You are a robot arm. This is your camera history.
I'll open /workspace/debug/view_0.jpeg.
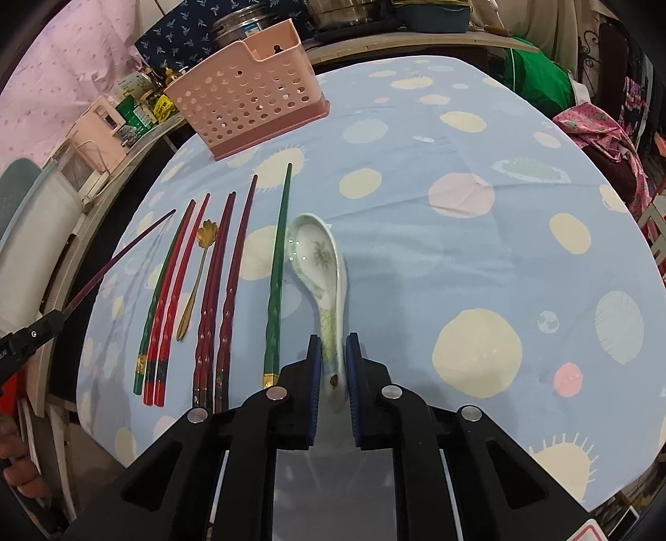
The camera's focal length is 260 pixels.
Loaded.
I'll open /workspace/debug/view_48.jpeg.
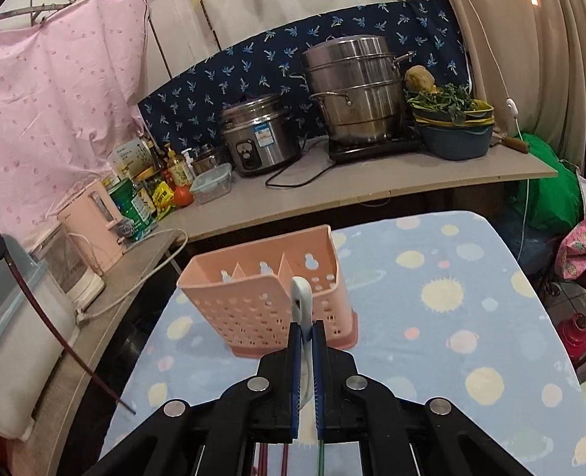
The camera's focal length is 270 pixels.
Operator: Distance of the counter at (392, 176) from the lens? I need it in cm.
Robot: 61.6
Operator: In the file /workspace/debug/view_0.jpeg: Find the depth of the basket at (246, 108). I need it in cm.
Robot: 26.2
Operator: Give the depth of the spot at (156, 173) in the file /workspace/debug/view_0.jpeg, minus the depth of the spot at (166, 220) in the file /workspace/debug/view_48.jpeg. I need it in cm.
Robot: -32.1
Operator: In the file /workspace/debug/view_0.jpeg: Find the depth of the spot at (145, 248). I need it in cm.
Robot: 28.3
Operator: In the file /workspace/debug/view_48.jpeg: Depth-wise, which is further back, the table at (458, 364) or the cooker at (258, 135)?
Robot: cooker
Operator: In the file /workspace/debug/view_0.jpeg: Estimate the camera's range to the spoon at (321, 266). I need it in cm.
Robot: 15.3
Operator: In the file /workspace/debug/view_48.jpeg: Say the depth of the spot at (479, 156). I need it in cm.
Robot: 58.4
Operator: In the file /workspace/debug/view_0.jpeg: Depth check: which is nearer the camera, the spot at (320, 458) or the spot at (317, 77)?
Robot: spot at (320, 458)
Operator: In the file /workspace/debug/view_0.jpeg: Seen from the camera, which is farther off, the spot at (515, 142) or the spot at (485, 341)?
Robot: spot at (515, 142)
